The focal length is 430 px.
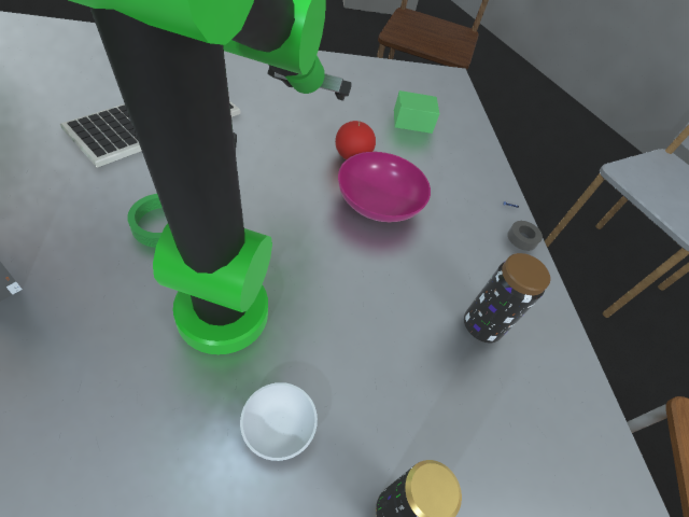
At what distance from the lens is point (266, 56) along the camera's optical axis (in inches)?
19.84

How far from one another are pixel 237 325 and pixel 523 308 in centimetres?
38.0

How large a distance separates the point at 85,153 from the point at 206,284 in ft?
1.515

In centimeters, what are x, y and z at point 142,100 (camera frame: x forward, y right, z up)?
(27.8, -13.1, 10.2)

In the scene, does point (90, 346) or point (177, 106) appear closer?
point (177, 106)

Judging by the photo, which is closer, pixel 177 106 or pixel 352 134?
pixel 177 106

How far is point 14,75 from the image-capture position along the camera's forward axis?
860mm

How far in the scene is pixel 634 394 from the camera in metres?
1.551

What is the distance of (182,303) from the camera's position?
22.53 inches

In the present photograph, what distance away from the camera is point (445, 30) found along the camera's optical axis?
2111 millimetres

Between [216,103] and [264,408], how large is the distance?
37.6cm

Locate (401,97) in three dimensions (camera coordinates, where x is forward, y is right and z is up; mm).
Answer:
(943, 125, 355)

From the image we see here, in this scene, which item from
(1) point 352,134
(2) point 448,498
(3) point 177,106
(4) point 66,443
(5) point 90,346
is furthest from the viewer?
(1) point 352,134

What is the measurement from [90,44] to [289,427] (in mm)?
965

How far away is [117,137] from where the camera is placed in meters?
0.774

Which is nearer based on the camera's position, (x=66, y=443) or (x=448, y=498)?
(x=448, y=498)

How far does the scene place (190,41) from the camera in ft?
0.829

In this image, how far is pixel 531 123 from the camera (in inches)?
102.05

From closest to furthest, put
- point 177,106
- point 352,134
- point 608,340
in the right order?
point 177,106, point 352,134, point 608,340

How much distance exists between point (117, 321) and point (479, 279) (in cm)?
55.8

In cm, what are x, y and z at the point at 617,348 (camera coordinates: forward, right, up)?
(166.6, 106.3, -35.0)

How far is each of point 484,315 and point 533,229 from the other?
0.277 m

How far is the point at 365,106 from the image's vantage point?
3.260 ft
